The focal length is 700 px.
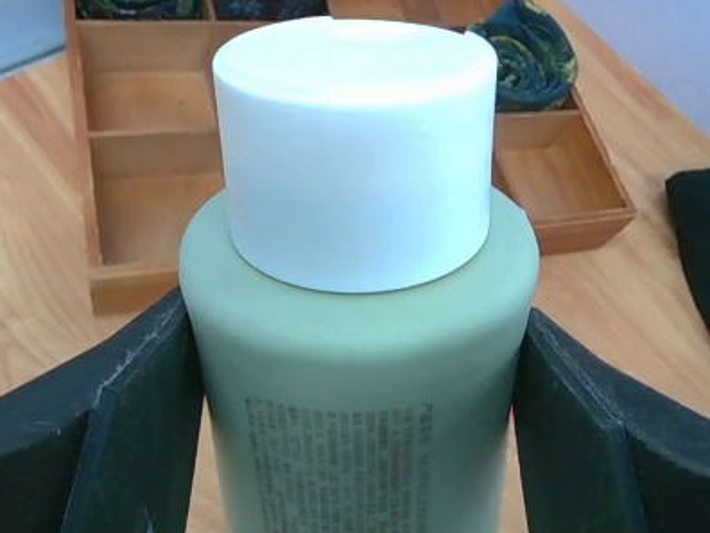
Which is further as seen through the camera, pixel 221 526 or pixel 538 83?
pixel 538 83

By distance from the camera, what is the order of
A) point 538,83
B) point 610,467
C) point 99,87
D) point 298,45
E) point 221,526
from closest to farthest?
point 610,467
point 298,45
point 221,526
point 99,87
point 538,83

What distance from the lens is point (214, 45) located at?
17.65 inches

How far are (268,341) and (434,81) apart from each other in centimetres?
4.5

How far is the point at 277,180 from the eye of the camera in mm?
102

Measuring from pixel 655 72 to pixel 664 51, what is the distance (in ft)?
0.071

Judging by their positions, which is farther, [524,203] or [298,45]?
[524,203]

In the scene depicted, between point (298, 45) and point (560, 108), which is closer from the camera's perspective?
point (298, 45)

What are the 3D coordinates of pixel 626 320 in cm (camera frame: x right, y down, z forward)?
(19.0, 3.7, 48.5)

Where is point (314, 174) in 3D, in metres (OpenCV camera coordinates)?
(-0.006, -0.013, 0.100)

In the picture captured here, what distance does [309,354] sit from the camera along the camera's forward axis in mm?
104

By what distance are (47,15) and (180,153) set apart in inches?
6.72

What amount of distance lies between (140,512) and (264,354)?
2.7 cm

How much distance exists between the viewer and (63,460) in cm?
7.4

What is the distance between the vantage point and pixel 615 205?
1.562 ft

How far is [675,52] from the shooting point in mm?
581

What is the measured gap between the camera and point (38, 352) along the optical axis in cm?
37.1

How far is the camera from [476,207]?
11.1cm

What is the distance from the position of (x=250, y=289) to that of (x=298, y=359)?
0.014 metres

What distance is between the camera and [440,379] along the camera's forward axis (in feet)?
0.354

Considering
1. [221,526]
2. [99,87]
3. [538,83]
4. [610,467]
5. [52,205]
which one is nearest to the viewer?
[610,467]

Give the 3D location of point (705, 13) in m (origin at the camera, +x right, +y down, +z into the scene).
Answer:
(0.283, -0.204, 0.545)

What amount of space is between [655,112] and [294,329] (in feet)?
1.898
